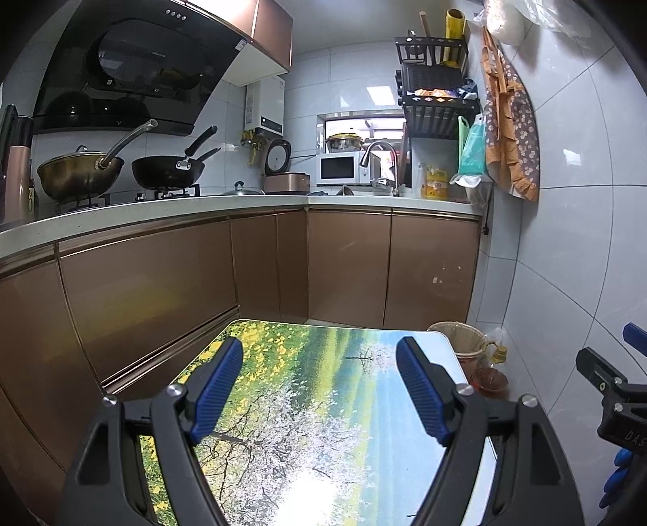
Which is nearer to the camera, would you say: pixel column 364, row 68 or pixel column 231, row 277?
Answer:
pixel column 231, row 277
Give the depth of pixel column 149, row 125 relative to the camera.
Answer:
39.3 cm
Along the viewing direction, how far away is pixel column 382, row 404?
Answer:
37.6 cm
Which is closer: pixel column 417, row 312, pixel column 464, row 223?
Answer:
pixel column 464, row 223
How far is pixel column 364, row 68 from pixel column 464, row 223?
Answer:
147.6 cm
